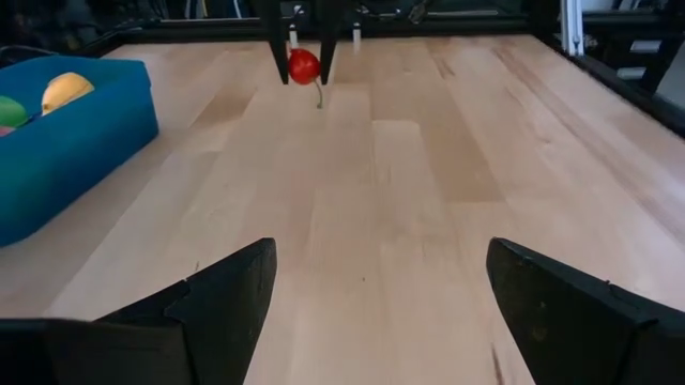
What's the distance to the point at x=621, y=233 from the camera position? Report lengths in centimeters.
About 22.4 cm
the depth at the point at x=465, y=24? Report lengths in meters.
About 0.582 m
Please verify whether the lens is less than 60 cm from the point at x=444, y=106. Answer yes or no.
Yes
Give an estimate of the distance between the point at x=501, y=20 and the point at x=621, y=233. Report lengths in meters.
About 0.496 m
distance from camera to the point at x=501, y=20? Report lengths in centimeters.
About 58.9 cm
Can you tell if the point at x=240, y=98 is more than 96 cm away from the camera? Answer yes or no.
No
